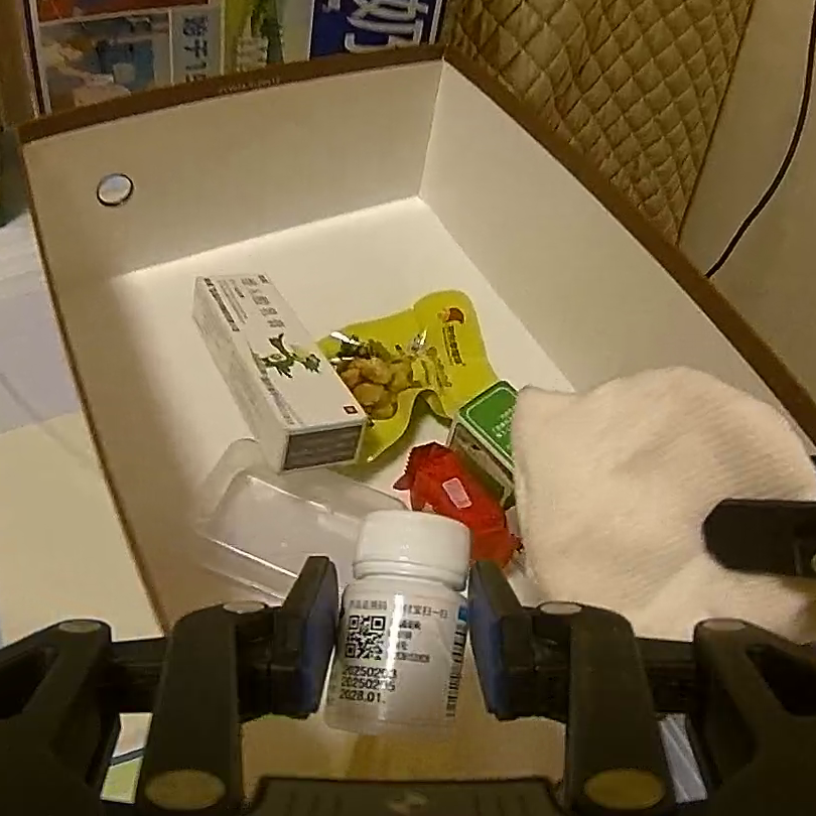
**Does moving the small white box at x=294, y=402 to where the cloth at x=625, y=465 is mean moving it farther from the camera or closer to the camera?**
Closer.

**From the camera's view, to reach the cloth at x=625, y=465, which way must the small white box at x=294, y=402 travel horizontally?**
Right.

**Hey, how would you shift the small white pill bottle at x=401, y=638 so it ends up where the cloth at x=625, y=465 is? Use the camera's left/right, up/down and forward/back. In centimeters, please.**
Right 5.8 cm, up 2.5 cm, forward 6.1 cm.

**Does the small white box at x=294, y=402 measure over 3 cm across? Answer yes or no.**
Yes.

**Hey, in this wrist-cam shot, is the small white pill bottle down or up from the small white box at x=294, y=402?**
Down.

